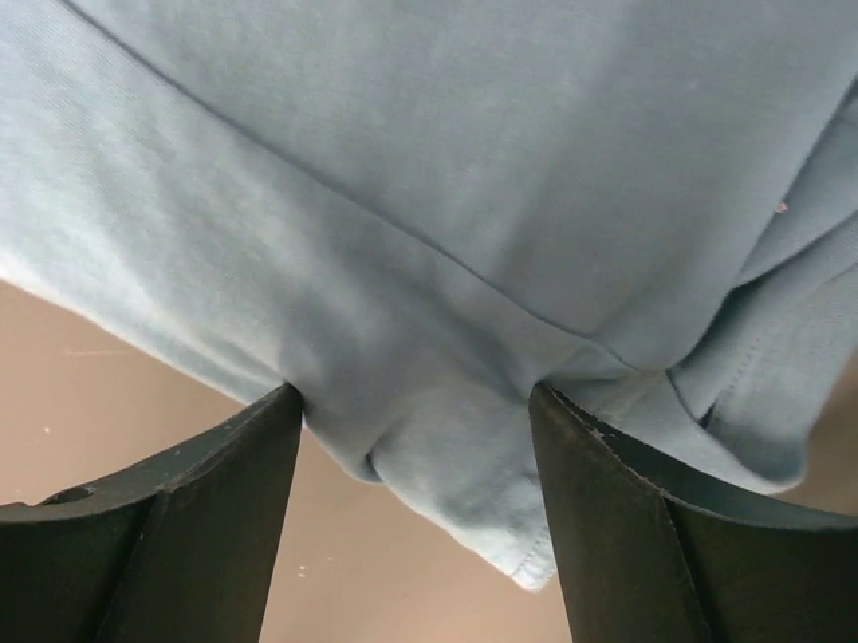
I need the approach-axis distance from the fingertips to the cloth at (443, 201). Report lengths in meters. 0.020 meters.
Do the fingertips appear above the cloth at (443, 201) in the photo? No.
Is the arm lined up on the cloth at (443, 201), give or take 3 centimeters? No.
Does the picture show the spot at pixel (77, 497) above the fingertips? No.
